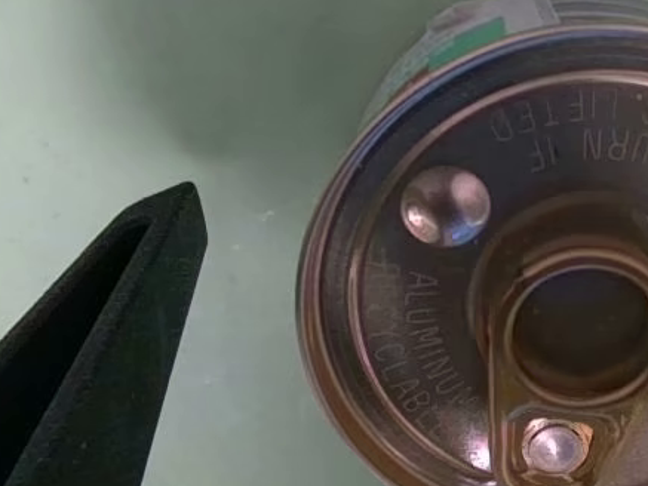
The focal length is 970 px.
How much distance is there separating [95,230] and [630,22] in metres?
0.086

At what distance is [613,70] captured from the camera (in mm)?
93

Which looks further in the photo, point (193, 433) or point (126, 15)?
point (193, 433)

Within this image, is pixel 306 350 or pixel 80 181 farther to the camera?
pixel 80 181

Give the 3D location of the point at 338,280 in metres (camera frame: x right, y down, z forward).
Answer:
(0.002, 0.004, 0.108)

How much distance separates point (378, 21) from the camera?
0.129 meters

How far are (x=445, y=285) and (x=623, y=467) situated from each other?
0.034 m

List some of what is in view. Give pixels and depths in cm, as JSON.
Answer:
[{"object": "can", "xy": [590, 288], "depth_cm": 10.4}]

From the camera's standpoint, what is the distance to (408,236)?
0.343 ft

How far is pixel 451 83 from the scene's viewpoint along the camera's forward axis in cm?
9.6

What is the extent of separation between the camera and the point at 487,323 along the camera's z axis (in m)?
0.107

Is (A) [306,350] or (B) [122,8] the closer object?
(A) [306,350]

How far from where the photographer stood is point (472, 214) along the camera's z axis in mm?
103

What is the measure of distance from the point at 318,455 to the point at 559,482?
5.6cm

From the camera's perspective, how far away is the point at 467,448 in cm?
11.6

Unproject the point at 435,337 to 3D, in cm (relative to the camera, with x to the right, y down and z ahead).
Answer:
(1.3, 1.1, 11.0)

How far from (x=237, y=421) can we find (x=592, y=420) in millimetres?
68

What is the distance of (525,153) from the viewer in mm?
99
